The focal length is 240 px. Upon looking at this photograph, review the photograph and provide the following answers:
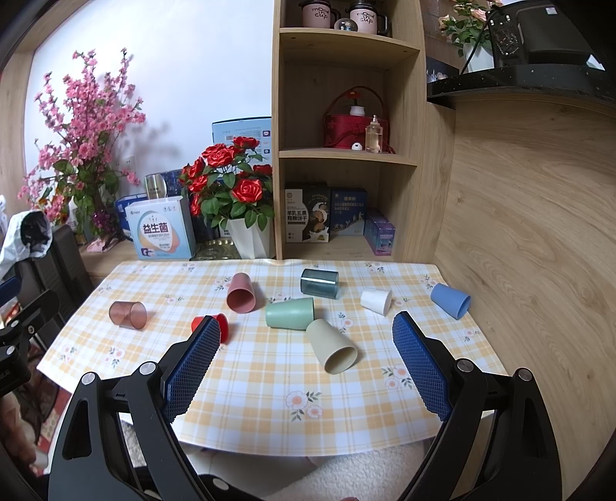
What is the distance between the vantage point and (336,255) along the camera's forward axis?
0.878m

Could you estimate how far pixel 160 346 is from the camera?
0.446 metres

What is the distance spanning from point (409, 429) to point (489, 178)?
0.587 metres

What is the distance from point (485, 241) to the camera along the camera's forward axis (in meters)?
0.485

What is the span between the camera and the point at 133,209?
743 millimetres

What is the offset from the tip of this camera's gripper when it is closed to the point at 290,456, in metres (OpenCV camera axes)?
(-0.022, 0.269, 0.139)

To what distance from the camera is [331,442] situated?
290mm

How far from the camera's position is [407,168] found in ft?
2.240

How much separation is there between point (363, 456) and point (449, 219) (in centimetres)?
69.4

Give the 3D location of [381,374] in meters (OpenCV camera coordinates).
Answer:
(0.151, 0.230, 0.408)

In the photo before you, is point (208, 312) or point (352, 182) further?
point (352, 182)

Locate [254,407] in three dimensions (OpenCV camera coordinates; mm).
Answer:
(-86, 262, 347)

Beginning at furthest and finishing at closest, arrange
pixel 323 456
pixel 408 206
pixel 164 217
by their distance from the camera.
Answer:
pixel 164 217, pixel 408 206, pixel 323 456

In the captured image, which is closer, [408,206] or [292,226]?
[408,206]

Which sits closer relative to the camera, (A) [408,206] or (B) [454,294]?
(B) [454,294]

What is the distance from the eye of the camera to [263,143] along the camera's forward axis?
0.849 meters

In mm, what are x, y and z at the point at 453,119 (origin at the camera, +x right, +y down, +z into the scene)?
(457, -417, 533)

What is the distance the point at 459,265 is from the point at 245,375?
64.6 cm

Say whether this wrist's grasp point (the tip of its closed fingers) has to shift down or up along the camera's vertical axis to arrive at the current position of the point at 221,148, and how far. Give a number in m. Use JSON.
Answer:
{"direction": "up", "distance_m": 0.351}

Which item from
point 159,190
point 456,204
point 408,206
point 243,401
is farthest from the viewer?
point 159,190

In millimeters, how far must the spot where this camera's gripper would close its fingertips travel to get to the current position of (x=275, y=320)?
387

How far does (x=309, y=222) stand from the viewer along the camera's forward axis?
925 millimetres

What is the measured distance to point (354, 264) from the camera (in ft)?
2.550

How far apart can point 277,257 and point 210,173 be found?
1.096ft

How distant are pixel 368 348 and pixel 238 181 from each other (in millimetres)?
521

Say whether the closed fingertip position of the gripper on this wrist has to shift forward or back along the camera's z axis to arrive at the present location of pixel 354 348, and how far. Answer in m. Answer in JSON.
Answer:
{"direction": "forward", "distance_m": 0.287}

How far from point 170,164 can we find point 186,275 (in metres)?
0.610
